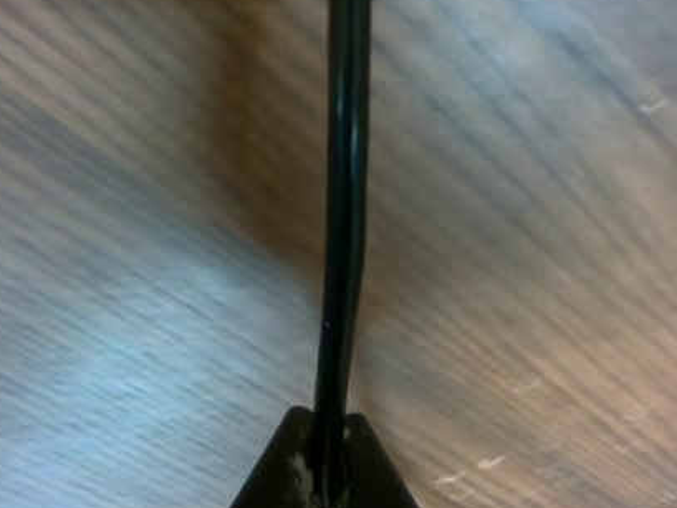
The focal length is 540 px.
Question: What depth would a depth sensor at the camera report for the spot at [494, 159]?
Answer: ~10.3 cm.

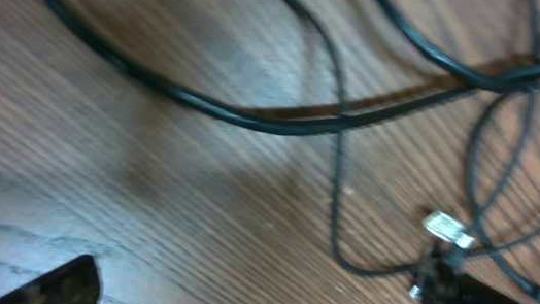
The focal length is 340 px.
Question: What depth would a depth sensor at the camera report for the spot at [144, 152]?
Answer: ~12.6 cm.

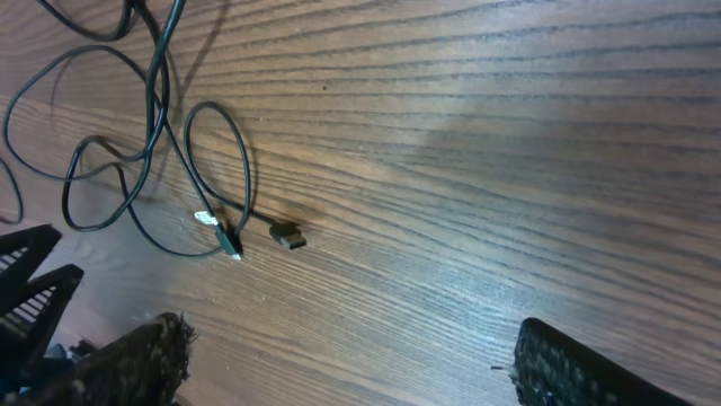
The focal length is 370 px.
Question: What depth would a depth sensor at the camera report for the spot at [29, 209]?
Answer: ~47.3 cm.

